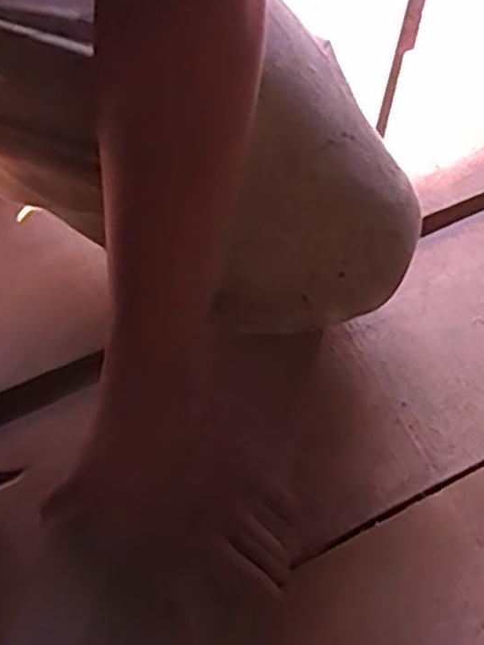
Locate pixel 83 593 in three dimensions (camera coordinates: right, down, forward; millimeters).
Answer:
(-98, 169, 464)

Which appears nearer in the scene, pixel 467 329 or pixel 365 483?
pixel 365 483

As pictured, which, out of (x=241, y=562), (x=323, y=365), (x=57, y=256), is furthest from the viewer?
(x=57, y=256)

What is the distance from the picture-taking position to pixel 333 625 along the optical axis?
47.3cm

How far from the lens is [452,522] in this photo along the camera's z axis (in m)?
0.50

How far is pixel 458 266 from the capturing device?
0.60m

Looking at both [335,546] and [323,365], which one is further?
[323,365]

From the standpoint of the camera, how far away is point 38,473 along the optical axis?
0.55m

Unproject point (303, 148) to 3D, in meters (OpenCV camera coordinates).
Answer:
(0.037, -0.102, 0.427)

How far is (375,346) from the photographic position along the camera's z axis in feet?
1.87

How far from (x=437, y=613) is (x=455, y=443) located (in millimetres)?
121

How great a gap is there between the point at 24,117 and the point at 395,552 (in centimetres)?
36.1

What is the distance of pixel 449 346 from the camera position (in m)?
0.57

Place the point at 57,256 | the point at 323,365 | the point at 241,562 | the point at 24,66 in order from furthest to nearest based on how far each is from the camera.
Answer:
the point at 57,256 → the point at 323,365 → the point at 241,562 → the point at 24,66

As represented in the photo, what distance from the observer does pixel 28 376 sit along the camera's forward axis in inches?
22.94

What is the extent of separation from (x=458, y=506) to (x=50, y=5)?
1.334ft

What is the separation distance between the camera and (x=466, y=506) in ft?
1.67

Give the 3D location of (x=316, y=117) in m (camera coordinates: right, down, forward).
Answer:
(0.045, -0.123, 0.434)

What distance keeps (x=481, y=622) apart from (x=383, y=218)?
0.28 m

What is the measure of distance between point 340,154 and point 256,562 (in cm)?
25.3

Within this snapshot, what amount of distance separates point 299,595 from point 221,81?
327 millimetres

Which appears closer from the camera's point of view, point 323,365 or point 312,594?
point 312,594

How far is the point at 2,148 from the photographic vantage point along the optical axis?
0.41 metres
